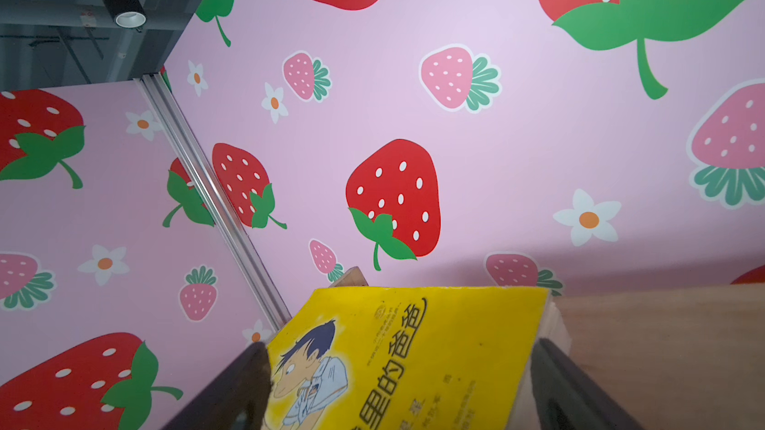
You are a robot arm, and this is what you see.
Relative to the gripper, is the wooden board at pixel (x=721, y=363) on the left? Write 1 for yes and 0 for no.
0
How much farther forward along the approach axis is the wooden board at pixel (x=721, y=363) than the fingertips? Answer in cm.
Estimated 1.8 centimetres.
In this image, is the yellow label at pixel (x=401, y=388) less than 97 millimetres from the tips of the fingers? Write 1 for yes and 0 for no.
1
